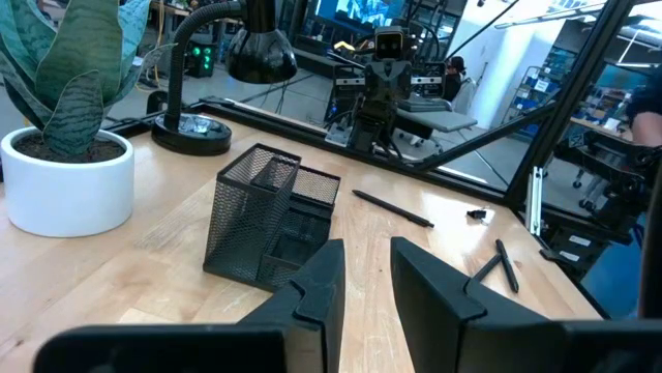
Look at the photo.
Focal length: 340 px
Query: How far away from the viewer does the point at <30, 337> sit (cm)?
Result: 22.0 cm
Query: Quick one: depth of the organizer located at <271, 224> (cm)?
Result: 28.9 cm
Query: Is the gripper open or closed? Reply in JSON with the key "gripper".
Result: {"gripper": "open"}
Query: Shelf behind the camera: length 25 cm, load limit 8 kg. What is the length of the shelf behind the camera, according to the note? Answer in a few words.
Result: 25 cm
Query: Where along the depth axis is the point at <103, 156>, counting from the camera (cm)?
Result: 32.5 cm
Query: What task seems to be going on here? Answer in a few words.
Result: Putting pens in the organizer
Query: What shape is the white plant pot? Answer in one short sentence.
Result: The white pot is round, like a short cylinder.
